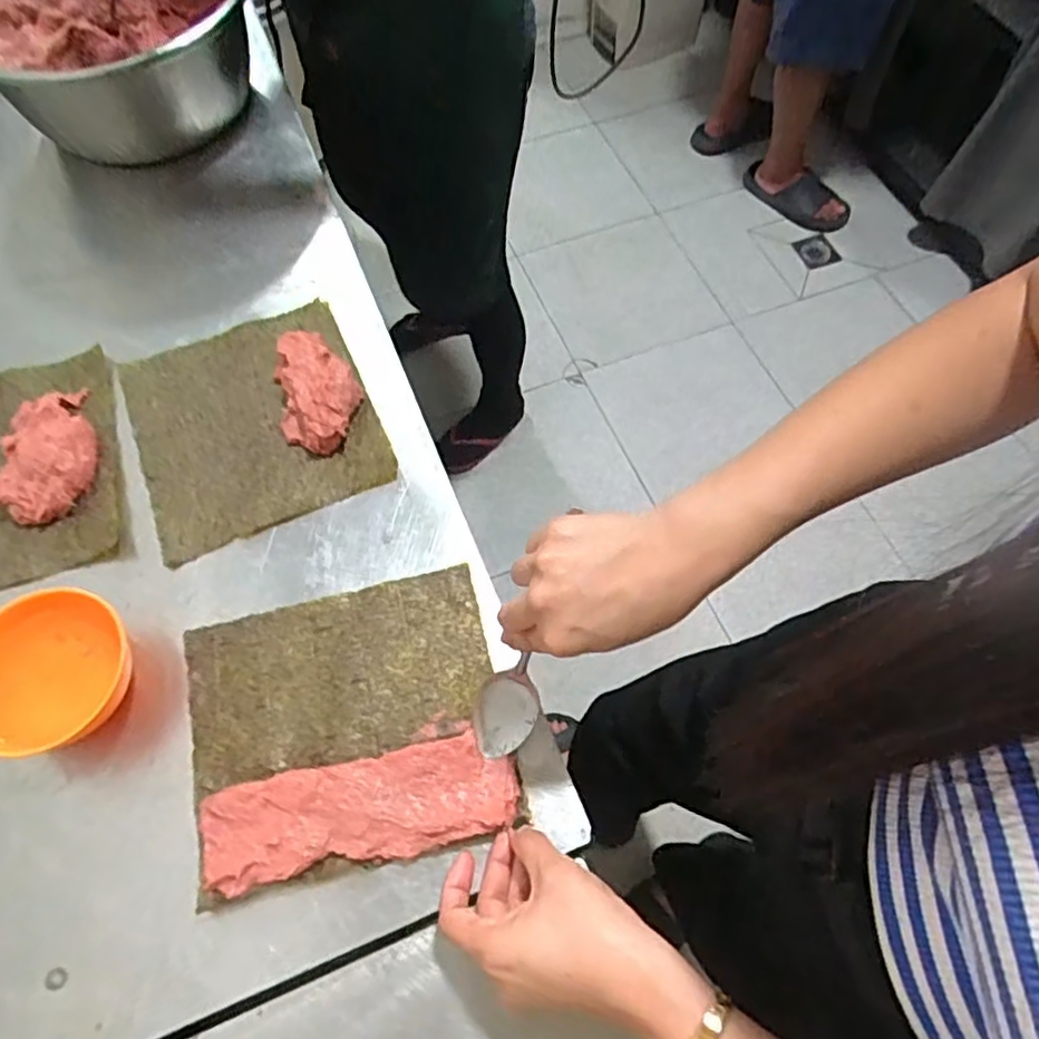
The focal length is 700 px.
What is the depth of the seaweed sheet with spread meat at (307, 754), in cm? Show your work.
Edges: (192, 737), (491, 664)
True span ~ 20.2 cm
Span in the image = sqrt((491 - 192)**2 + (737 - 664)**2) = 308 px
Depth = focal length * true span / span in the image = 700 * 20.2 / 308 = 45.9 cm
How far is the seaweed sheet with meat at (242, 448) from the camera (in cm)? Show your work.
Edges: (142, 475), (368, 398)
True span ~ 19.3 cm
Span in the image = sqrt((368 - 142)**2 + (475 - 398)**2) = 239 px
Depth = focal length * true span / span in the image = 700 * 19.3 / 239 = 56.5 cm
